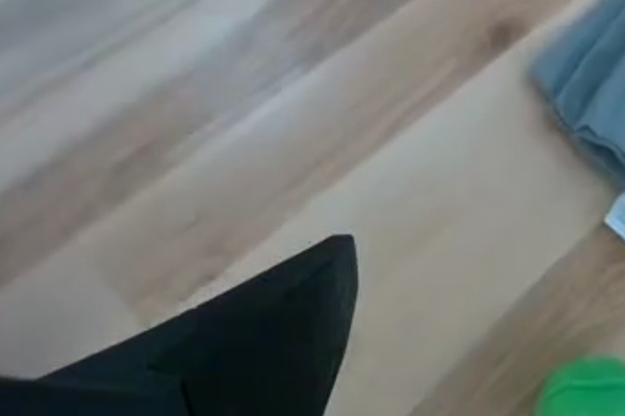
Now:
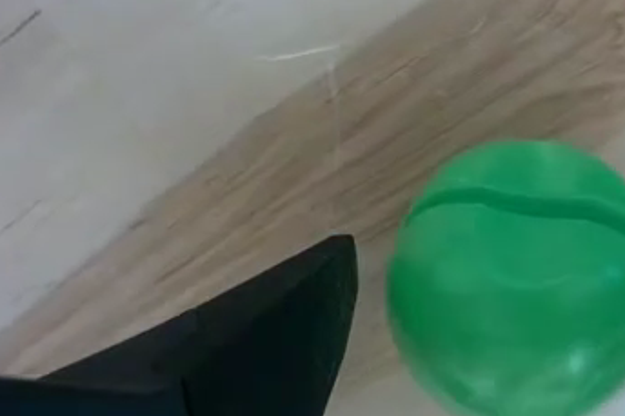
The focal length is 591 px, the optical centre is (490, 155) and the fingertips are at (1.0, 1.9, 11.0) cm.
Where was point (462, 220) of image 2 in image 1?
[571, 397]
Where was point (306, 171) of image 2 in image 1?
[481, 384]
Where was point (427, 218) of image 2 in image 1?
[557, 399]
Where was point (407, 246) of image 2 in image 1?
[546, 412]
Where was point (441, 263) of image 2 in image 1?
out of view
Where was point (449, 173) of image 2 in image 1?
[555, 378]
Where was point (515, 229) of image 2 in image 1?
[594, 398]
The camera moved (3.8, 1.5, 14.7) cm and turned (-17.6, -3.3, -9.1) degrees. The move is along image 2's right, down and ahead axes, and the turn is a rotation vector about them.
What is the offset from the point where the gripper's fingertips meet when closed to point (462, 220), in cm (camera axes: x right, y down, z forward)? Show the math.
In image 1: (571, 397)
Lens distortion: small
Without the rotation = (571, 397) rotated by (17.6, 3.3, 9.1) degrees = (576, 216)
Shift in x = 576 - 462 = 114 px
Pixels from centre = 576 - 490 = 86 px
Depth = (focal length · move right - pixels from centre · move ahead) / shift = (591 · 3.8 - 86 · 14.7) / 114 = (2245.8 - 1264.2) / 114 = 981.6 / 114 = 8.6 cm
Right of the camera = (x - centre x) · depth / focal length = (462 - 490) · 8.6 / 591 = -0.4 cm
Down from the camera = (y - centre y) · depth / focal length = (220 - 155) · 8.6 / 591 = 0.9 cm
From the fingertips = (right, down, depth) - fingertips = (-0.4, 0.9, 8.6) - (1.0, 1.9, 11.0) = (-1.4, -1.0, -2.4) cm
Would the fingertips close on that exact spot? maybe
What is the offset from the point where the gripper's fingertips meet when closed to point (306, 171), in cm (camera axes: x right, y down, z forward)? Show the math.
In image 1: (481, 384)
Lens distortion: small
Without the rotation = (481, 384) rotated by (17.6, 3.3, 9.1) degrees = (495, 191)
Shift in x = 495 - 306 = 189 px
Pixels from centre = 495 - 490 = 5 px
Depth = (focal length · move right - pixels from centre · move ahead) / shift = (591 · 3.8 - 5 · 14.7) / 189 = (2245.8 - 73.5) / 189 = 2172.3 / 189 = 11.5 cm
Right of the camera = (x - centre x) · depth / focal length = (306 - 490) · 11.5 / 591 = -3.6 cm
Down from the camera = (y - centre y) · depth / focal length = (171 - 155) · 11.5 / 591 = 0.3 cm
From the fingertips = (right, down, depth) - fingertips = (-3.6, 0.3, 11.5) - (1.0, 1.9, 11.0) = (-4.6, -1.6, 0.5) cm
Would the fingertips close on that exact spot? maybe
